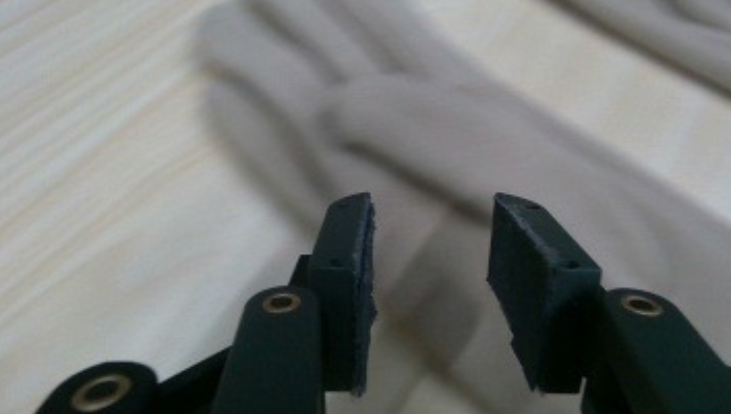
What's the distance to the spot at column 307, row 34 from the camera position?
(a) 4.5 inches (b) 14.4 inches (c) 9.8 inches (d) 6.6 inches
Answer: d
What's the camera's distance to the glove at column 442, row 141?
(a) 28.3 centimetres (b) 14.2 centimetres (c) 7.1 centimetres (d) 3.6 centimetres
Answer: b
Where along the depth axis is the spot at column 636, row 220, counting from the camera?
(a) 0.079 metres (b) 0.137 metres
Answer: b
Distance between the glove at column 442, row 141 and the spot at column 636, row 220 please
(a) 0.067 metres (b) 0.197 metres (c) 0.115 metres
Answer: a
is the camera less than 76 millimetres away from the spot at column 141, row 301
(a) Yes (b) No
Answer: b
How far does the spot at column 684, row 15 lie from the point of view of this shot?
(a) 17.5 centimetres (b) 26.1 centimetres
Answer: a
